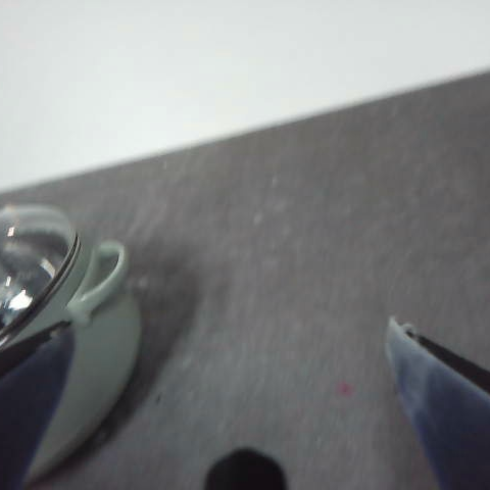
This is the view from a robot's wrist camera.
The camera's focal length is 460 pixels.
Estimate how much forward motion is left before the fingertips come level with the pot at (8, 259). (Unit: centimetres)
The pot at (8, 259) is 29.4 cm ahead.
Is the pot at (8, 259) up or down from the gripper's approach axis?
It's down in the gripper's frame.
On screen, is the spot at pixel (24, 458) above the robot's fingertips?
No.
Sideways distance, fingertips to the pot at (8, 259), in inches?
Around 8.5 in to the left.
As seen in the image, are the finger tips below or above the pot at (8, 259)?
In the image, the finger tips are below the pot at (8, 259).
